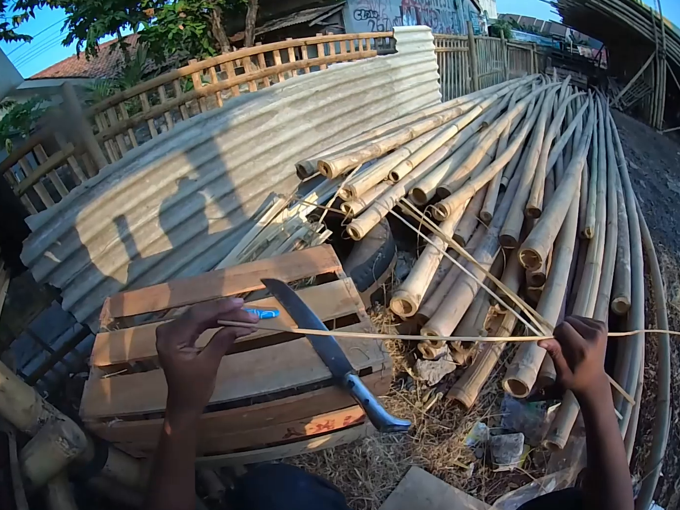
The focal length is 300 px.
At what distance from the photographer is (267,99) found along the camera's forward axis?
106.3cm

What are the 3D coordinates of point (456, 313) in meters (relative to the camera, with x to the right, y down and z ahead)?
(0.301, 0.148, 0.727)

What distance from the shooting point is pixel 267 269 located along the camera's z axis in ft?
2.125

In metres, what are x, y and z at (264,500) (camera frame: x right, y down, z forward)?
(-0.082, 0.295, 0.265)

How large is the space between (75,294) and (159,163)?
0.557 m

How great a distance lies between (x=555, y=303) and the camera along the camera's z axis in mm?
687

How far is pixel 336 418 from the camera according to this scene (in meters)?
0.540

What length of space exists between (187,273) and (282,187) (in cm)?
52.4

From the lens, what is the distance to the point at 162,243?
37.87 inches

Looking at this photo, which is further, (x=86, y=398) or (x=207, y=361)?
(x=86, y=398)

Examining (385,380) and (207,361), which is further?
(385,380)

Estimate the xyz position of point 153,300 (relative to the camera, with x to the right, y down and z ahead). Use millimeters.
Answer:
(-409, 101, 569)

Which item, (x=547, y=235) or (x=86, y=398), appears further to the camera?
(x=547, y=235)

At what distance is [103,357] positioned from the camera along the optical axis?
1.480 ft

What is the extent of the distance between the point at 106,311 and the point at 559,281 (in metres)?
1.222

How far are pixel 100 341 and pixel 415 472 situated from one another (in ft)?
2.658

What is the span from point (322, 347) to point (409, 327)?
1.549ft

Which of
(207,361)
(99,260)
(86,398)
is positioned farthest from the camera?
(99,260)

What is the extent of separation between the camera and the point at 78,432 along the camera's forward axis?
28.3 cm

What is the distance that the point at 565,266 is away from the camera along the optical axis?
0.762 metres

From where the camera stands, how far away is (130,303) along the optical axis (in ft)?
1.857

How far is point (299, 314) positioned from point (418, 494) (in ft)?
1.841

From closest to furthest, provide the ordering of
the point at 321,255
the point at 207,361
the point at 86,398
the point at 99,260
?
the point at 207,361 < the point at 86,398 < the point at 321,255 < the point at 99,260
